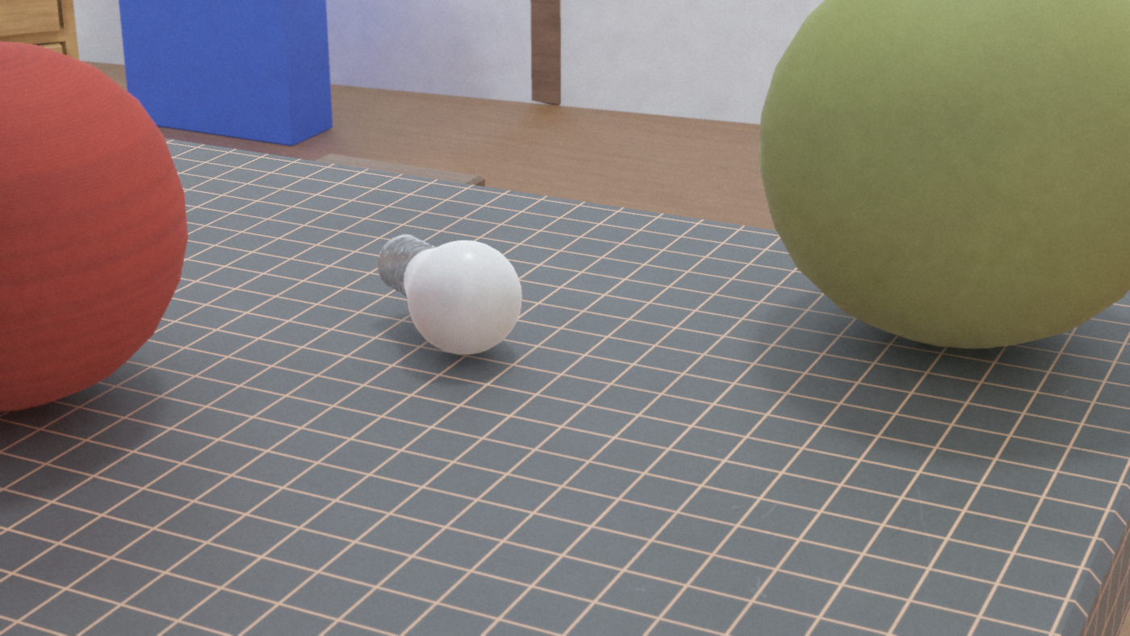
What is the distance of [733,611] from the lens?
26.7 centimetres

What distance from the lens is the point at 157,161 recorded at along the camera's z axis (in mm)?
322

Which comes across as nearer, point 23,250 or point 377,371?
point 23,250

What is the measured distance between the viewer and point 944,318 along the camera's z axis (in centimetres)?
33.5

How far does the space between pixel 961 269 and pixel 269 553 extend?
0.13 meters

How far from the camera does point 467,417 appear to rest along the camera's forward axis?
33.0 cm

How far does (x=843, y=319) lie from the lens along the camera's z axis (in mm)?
375

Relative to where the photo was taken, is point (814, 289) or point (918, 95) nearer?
point (918, 95)

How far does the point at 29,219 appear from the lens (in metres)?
0.30

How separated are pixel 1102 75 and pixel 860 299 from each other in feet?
0.20

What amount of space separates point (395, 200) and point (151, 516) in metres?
0.17

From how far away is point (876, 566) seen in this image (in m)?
0.28

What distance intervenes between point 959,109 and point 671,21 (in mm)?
2770

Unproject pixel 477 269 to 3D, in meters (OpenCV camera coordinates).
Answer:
(-0.017, -0.009, 0.346)

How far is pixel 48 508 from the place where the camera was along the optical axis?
298 millimetres

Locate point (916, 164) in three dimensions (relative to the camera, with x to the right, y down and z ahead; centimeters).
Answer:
(6.2, -2.7, 32.0)

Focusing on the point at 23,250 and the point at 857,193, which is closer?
the point at 23,250

